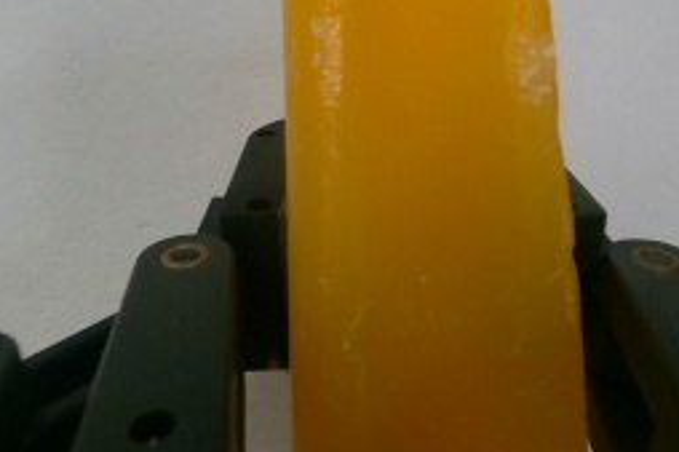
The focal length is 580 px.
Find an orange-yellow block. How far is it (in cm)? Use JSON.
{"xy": [439, 405], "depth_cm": 7.1}
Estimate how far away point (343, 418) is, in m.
0.071
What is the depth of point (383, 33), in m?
0.075
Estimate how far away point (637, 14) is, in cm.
13.7
